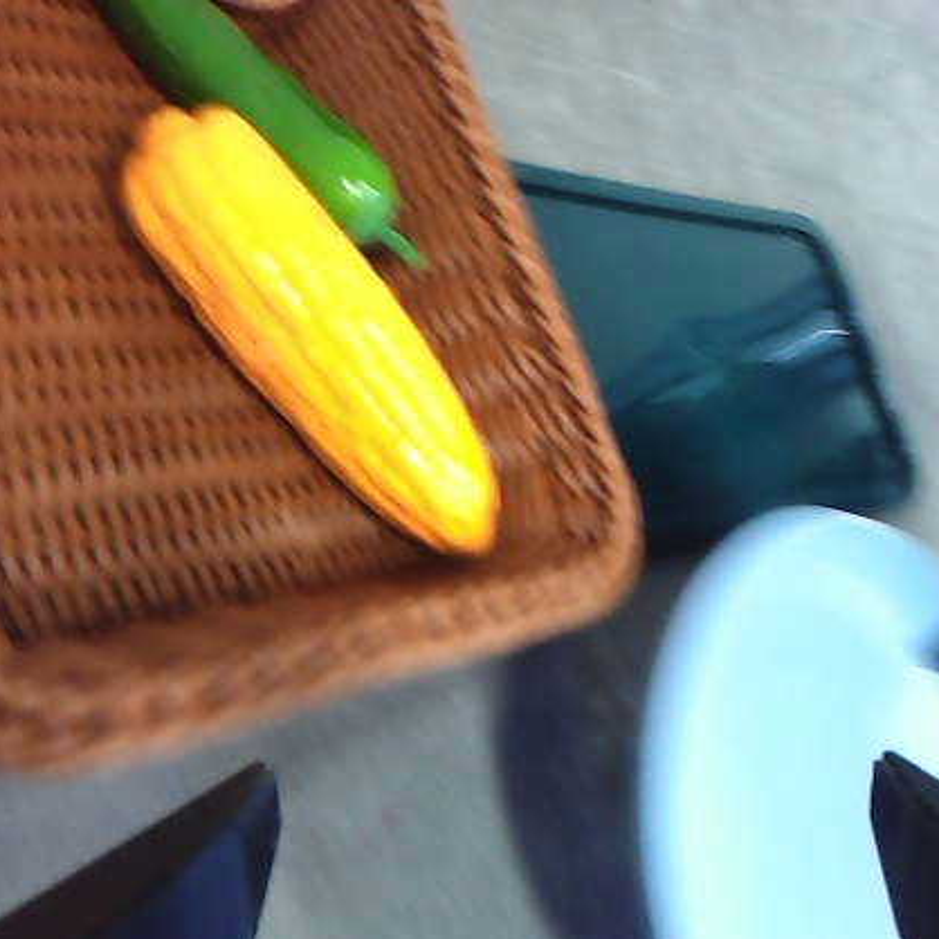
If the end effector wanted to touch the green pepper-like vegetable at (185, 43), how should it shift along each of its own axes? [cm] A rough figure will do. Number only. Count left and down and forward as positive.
[12, -10, 23]
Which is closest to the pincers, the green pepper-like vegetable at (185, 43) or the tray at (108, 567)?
tray
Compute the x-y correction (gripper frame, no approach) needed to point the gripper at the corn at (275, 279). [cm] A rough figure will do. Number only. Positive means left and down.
[8, -4]
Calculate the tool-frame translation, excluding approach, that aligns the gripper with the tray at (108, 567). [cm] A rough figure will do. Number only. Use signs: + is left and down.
[12, 3]
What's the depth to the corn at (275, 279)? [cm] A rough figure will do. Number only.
27
